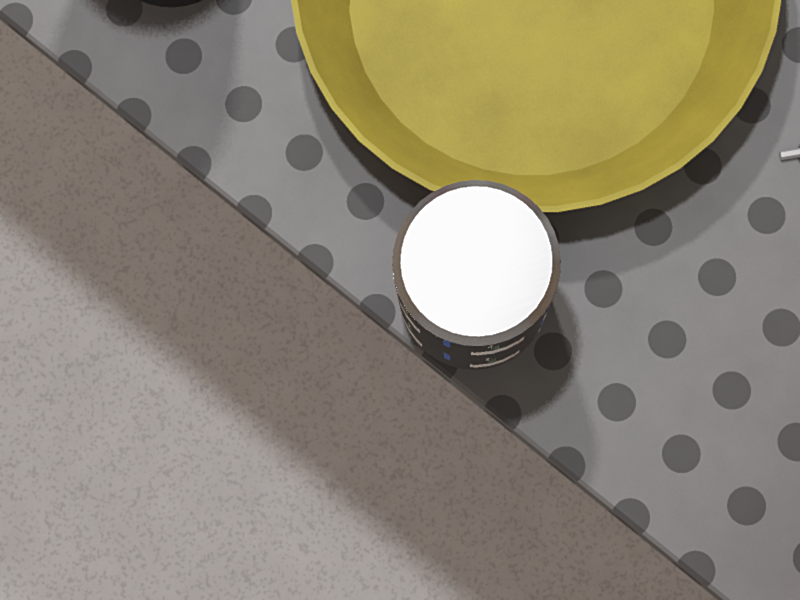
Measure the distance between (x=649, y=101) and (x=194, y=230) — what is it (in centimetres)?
91.2

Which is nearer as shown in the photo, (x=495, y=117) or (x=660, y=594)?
(x=495, y=117)

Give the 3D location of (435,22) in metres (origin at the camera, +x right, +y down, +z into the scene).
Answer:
(0.018, -0.142, 0.875)

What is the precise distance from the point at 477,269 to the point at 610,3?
20.0cm

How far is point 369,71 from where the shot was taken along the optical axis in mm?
873

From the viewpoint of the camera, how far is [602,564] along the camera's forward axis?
165.7cm

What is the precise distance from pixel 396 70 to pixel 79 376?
0.904 m

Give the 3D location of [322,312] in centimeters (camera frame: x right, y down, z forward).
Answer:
(-7.7, 1.2, 170.0)

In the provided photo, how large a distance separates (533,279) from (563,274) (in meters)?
0.114

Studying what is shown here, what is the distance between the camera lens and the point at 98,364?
1.699 m

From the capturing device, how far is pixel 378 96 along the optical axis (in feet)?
2.854

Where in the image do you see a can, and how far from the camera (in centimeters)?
[475,273], 74.9 centimeters

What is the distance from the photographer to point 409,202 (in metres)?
0.867

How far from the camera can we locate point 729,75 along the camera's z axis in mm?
842

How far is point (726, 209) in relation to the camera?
861 mm

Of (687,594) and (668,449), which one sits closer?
(668,449)

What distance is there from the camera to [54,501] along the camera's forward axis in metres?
1.681
